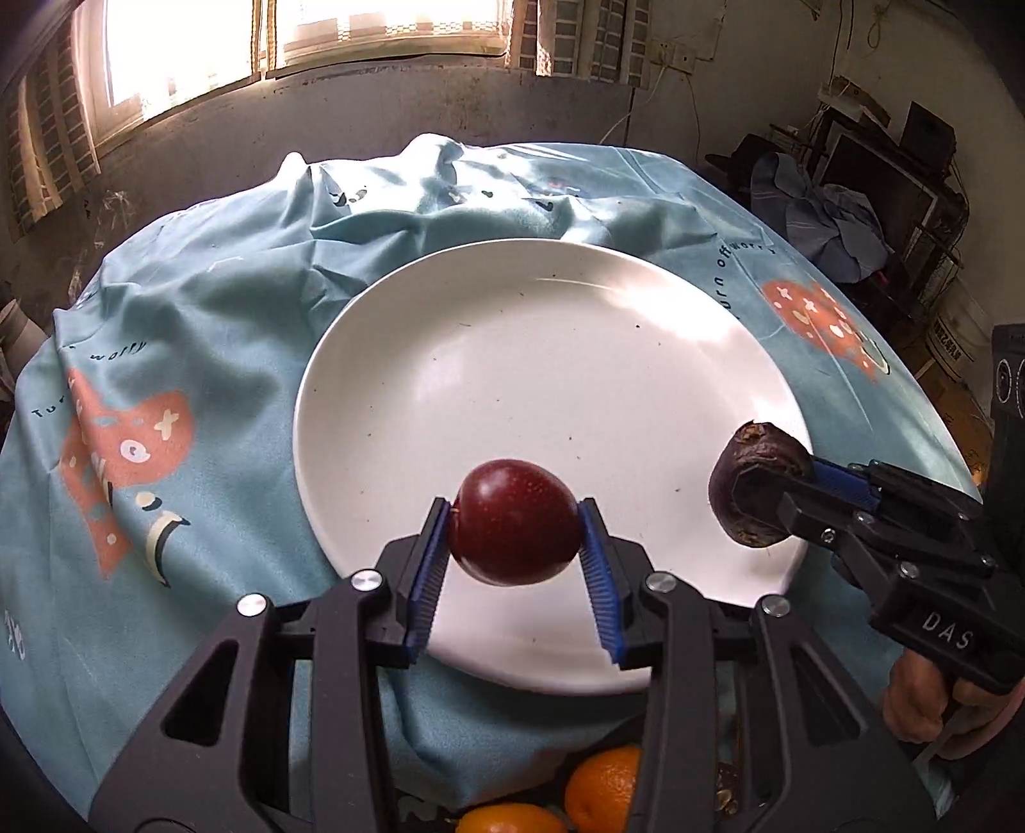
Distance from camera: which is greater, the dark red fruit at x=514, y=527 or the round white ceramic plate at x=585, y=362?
The round white ceramic plate is the farther one.
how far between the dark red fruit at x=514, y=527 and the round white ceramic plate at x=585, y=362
Roughly 144 mm in a straight line.
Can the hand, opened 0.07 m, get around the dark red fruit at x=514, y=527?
Yep.
